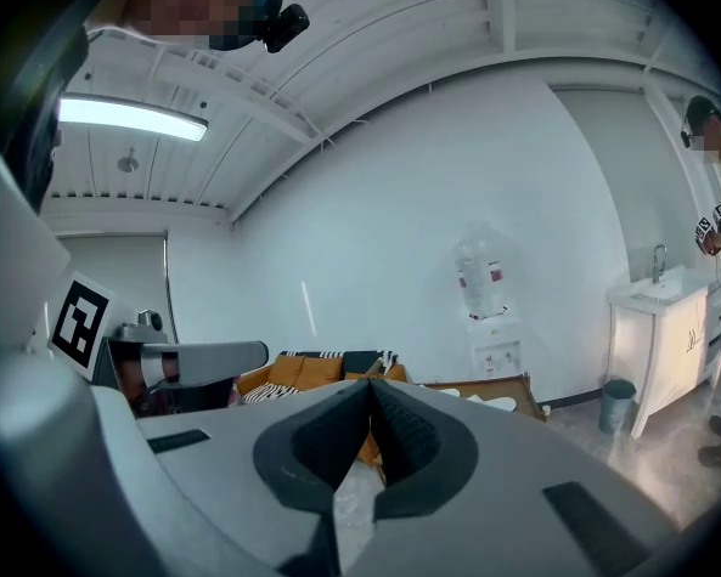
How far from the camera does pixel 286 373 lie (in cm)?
178.9

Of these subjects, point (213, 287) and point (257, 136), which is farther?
point (213, 287)

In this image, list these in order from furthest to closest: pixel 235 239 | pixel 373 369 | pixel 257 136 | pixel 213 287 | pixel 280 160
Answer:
1. pixel 235 239
2. pixel 213 287
3. pixel 280 160
4. pixel 257 136
5. pixel 373 369

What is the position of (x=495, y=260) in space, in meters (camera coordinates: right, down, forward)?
(0.707, -0.149, 0.818)

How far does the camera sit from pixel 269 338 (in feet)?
7.801

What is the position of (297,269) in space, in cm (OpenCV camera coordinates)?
(-69.1, -21.2, 194.4)

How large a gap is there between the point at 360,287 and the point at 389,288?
26.7 centimetres

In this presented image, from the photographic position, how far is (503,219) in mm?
935

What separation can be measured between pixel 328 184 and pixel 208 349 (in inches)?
73.86

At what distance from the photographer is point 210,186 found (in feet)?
6.221

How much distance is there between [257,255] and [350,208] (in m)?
1.626

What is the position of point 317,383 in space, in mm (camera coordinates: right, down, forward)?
(-382, 837, 1497)

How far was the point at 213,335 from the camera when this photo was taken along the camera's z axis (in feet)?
6.863

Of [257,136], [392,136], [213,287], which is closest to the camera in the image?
[392,136]

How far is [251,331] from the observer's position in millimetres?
2643

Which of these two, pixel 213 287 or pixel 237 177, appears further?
pixel 213 287

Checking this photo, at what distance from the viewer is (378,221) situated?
140.7 cm

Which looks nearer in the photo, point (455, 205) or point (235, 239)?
point (455, 205)

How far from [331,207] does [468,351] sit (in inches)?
66.24

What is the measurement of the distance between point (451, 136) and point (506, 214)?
2.331ft

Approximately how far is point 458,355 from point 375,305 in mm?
747

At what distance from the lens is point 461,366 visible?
1.152m

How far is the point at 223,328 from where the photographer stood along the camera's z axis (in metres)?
2.228
